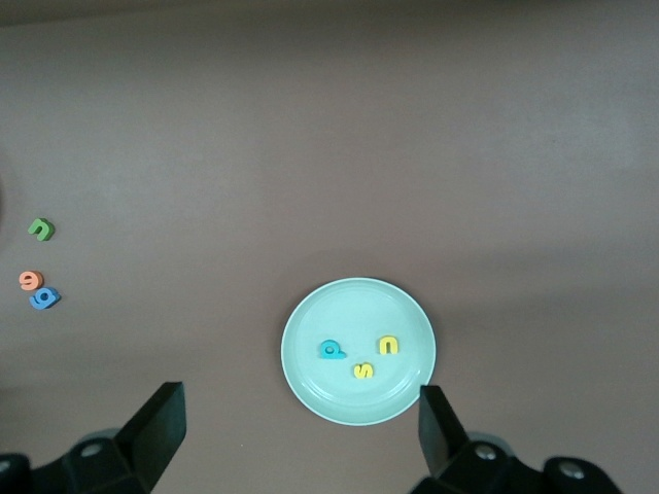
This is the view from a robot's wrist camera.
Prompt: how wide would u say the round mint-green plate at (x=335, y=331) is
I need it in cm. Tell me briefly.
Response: The width across the round mint-green plate at (x=335, y=331) works out to 19.8 cm.

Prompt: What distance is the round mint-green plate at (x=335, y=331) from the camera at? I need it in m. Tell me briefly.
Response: Measured from the camera, the round mint-green plate at (x=335, y=331) is 0.527 m away.

